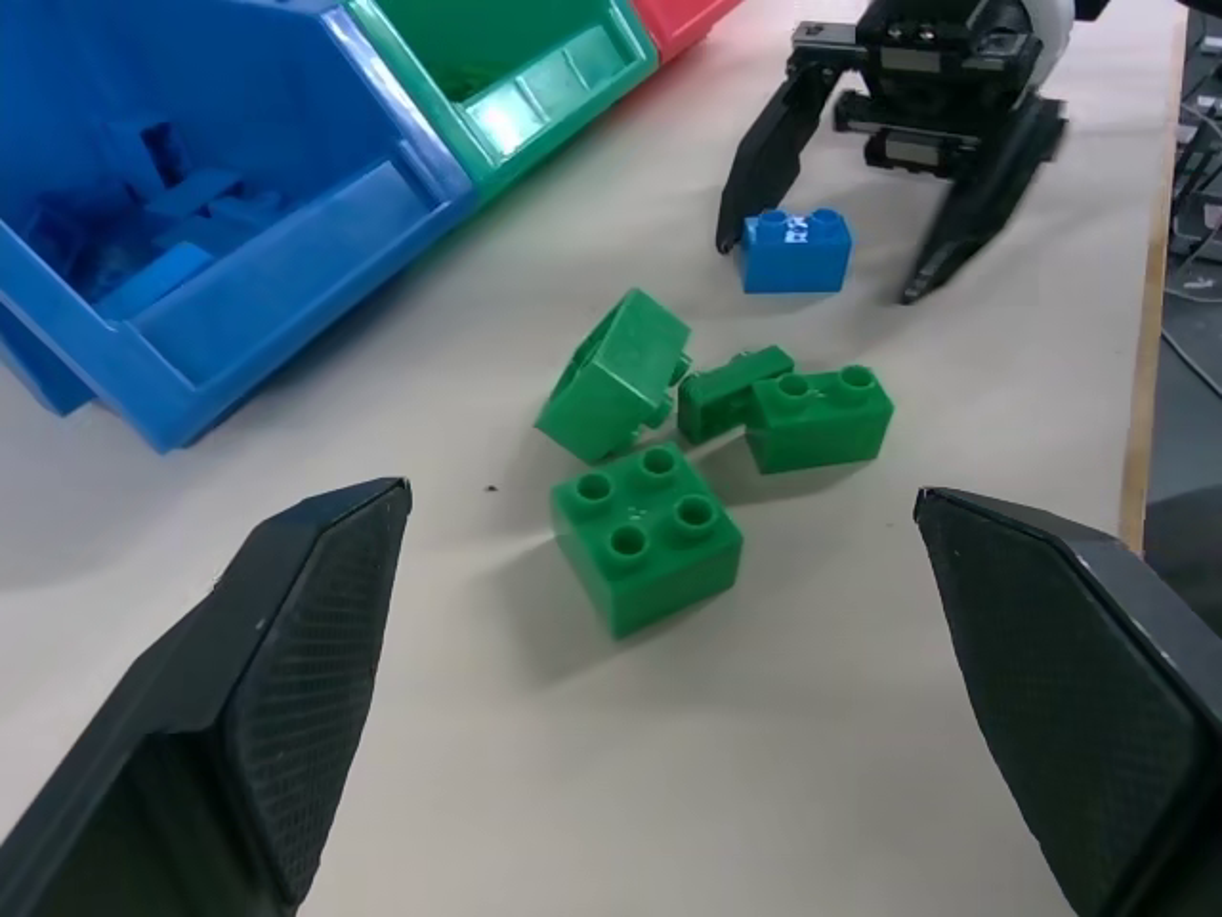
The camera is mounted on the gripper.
Question: Give the true size of the square block at (825, 419) along its longest axis.
Answer: 3.5 cm

Question: How much is the width of the square block at (825, 419)?
Answer: 2.2 cm

Question: How far from the camera would you say the small green block at (646, 535) is?
Answer: 15.3 cm

